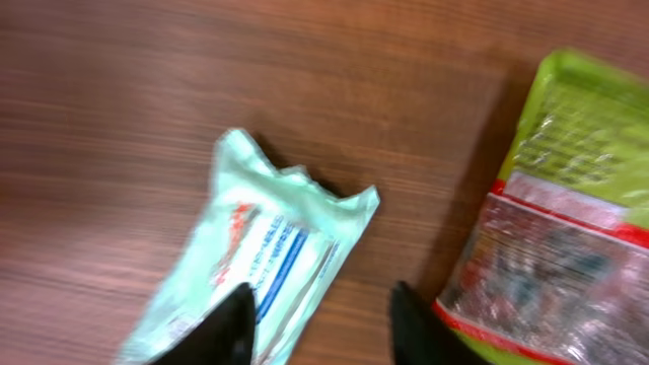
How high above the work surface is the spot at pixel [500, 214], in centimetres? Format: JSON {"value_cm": 1.5}
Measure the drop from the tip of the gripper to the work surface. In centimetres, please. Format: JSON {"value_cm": 8.3}
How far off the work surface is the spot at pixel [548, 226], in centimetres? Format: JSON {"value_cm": 2.2}
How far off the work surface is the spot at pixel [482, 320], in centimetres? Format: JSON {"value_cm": 2.1}
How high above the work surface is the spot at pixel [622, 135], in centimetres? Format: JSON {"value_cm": 2.3}
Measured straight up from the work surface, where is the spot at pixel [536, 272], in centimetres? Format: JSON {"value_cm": 2.2}
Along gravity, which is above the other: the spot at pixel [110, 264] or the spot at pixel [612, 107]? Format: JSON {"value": "spot at pixel [612, 107]"}
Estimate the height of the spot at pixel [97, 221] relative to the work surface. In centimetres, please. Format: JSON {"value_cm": 0.0}
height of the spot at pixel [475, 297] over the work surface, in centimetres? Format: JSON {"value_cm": 1.8}
